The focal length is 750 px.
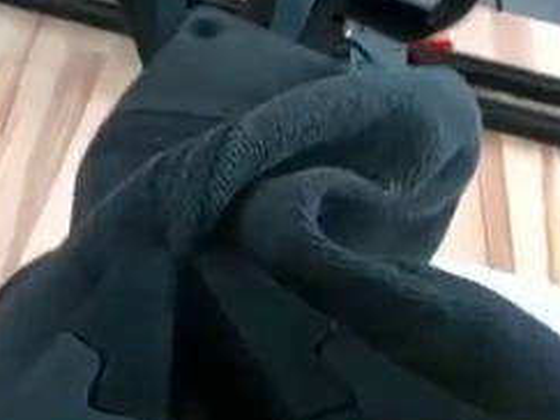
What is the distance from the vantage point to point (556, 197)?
672mm

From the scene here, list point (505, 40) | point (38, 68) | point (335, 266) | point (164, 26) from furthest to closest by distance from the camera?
point (505, 40) → point (38, 68) → point (164, 26) → point (335, 266)

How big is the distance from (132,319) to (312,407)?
22mm

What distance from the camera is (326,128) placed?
122 mm

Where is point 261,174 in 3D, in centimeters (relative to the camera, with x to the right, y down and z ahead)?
(-0.3, -0.6, 11.5)

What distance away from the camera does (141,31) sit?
21.0 cm

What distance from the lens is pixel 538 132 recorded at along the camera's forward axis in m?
0.705

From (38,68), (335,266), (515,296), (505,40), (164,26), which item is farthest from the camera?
(505,40)

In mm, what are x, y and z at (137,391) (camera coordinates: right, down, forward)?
(-12, 15, 64)

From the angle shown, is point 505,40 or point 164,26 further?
point 505,40

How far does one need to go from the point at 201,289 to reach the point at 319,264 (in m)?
0.023

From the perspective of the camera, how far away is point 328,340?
0.077 m

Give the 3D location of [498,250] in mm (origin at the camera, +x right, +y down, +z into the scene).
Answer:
(161, 29, 620)

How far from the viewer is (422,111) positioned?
134 millimetres

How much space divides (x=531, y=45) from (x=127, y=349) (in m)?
0.792

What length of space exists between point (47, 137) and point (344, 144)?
0.486 m

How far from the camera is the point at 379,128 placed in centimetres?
12.8

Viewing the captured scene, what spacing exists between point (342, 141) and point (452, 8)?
0.174 m

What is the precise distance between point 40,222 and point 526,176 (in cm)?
40.5

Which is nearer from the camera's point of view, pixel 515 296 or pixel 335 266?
pixel 335 266

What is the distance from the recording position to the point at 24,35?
0.629m

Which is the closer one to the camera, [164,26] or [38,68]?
[164,26]

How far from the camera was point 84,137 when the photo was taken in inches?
22.74
